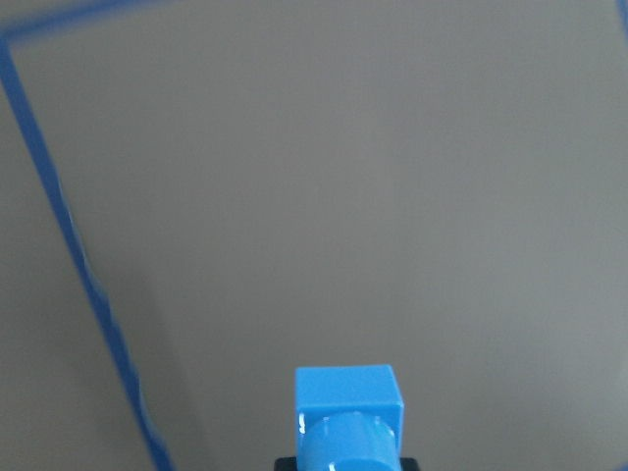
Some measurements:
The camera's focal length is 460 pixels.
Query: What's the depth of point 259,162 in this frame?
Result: 0.253 m
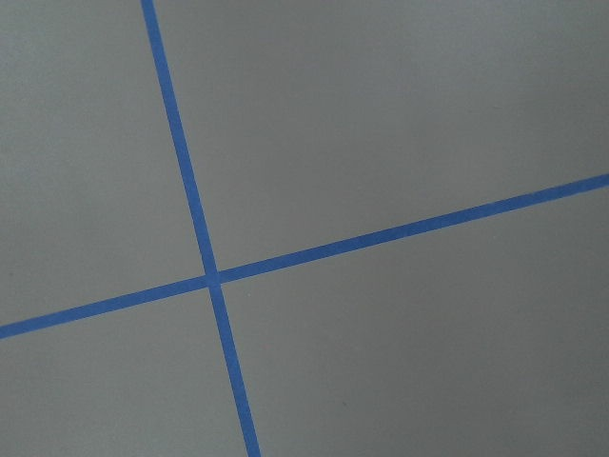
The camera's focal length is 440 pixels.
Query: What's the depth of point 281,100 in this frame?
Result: 0.362 m
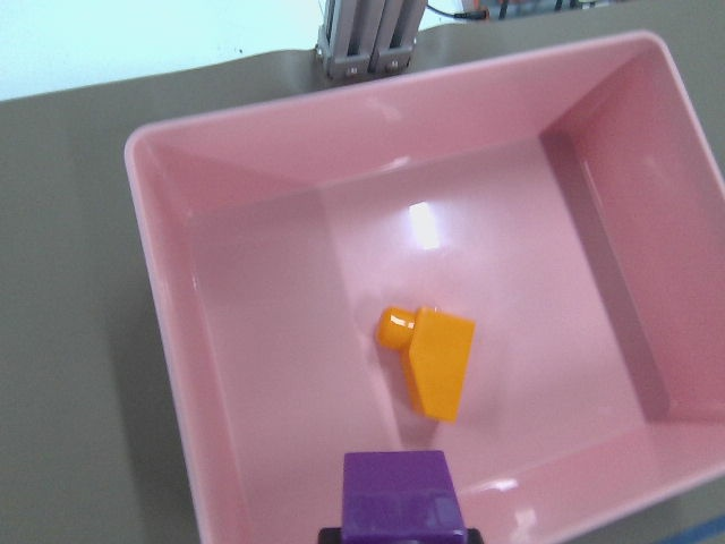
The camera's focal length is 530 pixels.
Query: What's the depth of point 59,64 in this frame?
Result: 0.488 m
